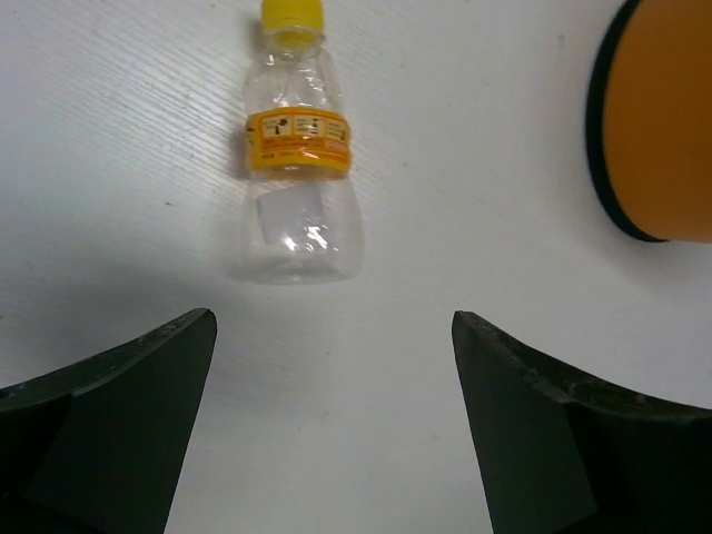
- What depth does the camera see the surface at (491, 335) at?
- Roughly 117mm.
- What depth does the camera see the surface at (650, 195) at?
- Roughly 337mm.
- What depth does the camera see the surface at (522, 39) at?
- Roughly 313mm.
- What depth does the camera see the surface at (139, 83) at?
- Roughly 224mm.
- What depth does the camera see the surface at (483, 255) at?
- Roughly 334mm.
